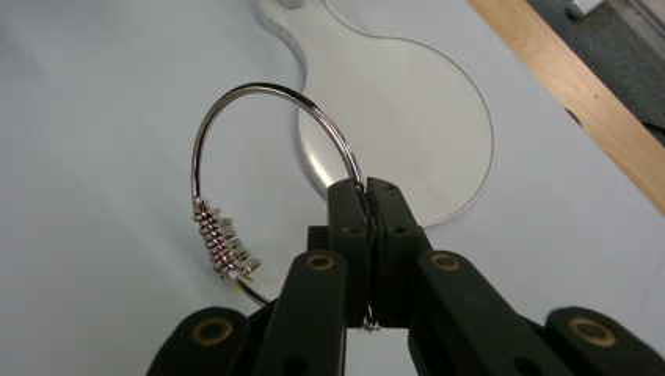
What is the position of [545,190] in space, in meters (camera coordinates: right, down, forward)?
(0.191, 0.001, 0.303)

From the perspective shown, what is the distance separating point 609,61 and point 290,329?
1.625m

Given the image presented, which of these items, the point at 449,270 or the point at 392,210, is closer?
the point at 449,270

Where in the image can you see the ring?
(206, 137)

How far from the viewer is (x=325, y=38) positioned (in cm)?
28.8

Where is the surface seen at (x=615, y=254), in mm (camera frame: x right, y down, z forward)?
(253, 59, 300)

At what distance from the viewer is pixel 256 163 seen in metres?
0.264

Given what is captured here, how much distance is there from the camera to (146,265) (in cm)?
23.6

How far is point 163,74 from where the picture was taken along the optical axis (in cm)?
26.8

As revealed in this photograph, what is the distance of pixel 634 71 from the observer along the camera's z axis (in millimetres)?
1238

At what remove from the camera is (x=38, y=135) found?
0.243 metres

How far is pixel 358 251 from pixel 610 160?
14.13 inches

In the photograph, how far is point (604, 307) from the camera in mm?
287

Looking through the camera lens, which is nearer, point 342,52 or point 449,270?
point 449,270

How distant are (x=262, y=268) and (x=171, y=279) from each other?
0.205 ft

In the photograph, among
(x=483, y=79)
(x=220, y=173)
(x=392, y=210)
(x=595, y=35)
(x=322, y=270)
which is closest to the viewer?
(x=322, y=270)

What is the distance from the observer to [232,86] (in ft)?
0.903

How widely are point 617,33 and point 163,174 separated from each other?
5.461ft
